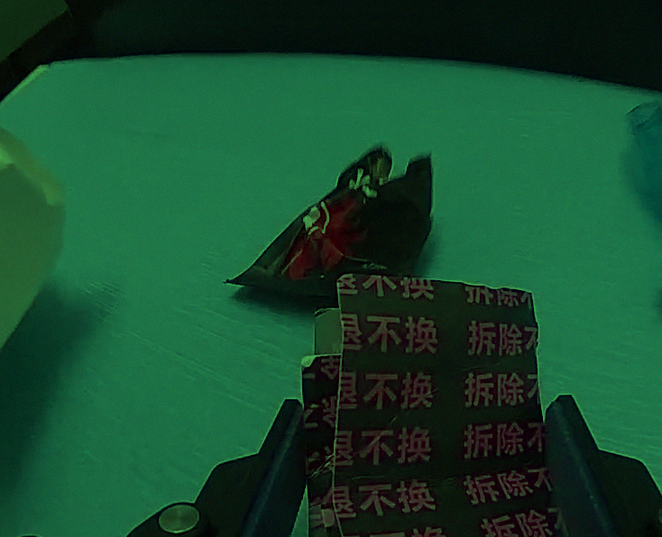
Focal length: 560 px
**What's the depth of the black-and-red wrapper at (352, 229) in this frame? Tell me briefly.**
Roughly 17.5 cm.

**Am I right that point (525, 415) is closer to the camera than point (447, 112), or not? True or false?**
True.

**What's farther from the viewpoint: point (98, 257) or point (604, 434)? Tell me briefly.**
I think point (98, 257).

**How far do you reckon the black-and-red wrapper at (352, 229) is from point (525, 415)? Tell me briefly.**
Best guess: 8.5 cm.

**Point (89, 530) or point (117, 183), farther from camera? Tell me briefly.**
Looks like point (117, 183).

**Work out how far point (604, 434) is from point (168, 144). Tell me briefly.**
My estimate is 24.5 cm.

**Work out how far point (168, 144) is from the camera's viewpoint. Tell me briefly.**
The camera is 28.0 cm from point (168, 144).

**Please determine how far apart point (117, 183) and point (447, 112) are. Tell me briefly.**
Looks like 16.8 cm.

